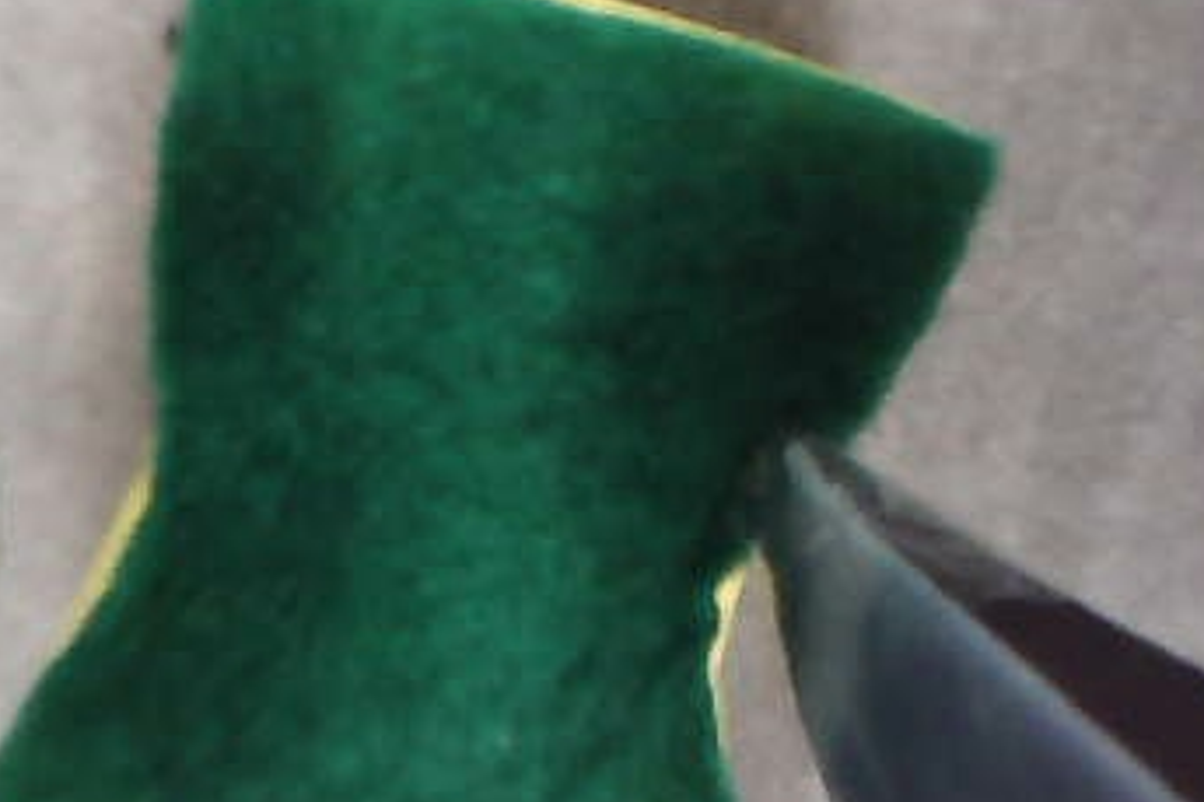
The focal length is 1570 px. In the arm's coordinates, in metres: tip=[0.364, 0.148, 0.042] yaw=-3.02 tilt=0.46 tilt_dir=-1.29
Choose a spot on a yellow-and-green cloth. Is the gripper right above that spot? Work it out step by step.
Yellow-and-green cloth: pixel (495, 457)
Spot straight below the gripper: (379, 475)
Offset right in the image ≈ 0.010 m
Offset up in the image ≈ 0.003 m
Image right, in the arm's axes = (cos(yaw), sin(yaw)) = (cos(-3.02), sin(-3.02)) = (-0.993, -0.121)
Image up, in the arm's axes = (-sin(yaw), cos(yaw)) = (0.121, -0.993)
Move = offset right * image right + offset up * image up = 0.010 * (-0.993, -0.121) + 0.003 * (0.121, -0.993) = (-0.010, -0.004) m
New position = tip + move = (0.364, 0.148) + (-0.010, -0.004) = (0.354, 0.144) m
Distance to move = sqrt((-0.010)^2 + (-0.004)^2) = 0.011 m
Lined up (within 0.02 m)? 0.011 < 0.02, so yes
